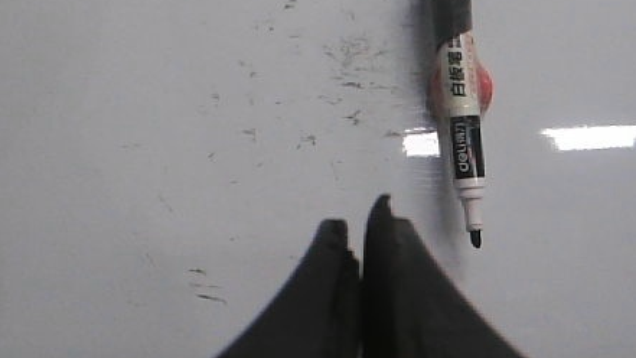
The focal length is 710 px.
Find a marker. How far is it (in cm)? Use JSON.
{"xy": [462, 85], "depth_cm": 31.7}
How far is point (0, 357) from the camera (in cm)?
32.6
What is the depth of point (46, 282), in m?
0.33
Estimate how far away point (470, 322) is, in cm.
8.8
